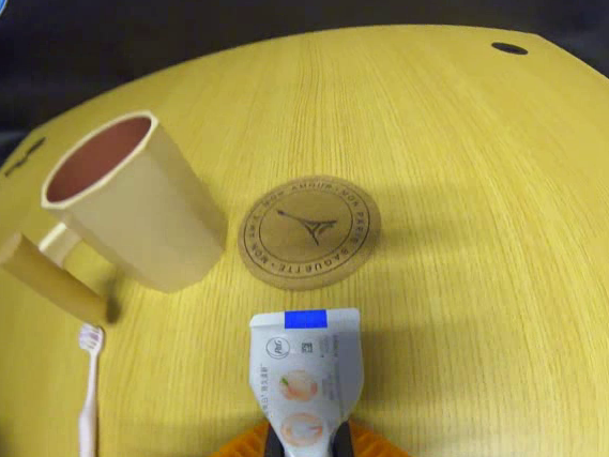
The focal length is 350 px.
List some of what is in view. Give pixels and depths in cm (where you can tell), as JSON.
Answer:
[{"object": "thick handle", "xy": [48, 278]}, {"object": "white toothbrush", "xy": [88, 421], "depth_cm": 16.3}, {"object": "beige cup", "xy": [134, 202], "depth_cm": 16.6}, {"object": "round brown coaster", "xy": [309, 231], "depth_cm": 22.6}, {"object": "toothpaste tube", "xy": [306, 367], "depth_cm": 11.7}]

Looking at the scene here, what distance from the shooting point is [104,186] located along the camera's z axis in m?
0.147

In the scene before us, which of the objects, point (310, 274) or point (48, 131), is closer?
point (310, 274)

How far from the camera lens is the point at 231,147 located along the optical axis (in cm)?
31.4

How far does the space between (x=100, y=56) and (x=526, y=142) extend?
2.280ft

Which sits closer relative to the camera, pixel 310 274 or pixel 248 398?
pixel 248 398

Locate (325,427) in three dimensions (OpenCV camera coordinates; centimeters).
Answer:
(0.8, 8.1, 10.4)

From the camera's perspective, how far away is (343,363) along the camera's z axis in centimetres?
11.7

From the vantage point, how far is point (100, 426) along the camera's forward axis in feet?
0.539

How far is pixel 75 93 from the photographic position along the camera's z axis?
0.585 meters

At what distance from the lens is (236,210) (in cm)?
25.7

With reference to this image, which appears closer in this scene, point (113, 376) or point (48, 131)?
point (113, 376)

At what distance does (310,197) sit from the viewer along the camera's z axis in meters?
0.246

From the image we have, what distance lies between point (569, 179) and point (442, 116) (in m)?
0.129

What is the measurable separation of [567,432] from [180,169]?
27.5cm

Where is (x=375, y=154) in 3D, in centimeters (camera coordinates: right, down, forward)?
(5.5, -6.7, 26.3)

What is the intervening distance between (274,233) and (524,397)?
19.0 cm

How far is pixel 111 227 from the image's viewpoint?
0.165 metres
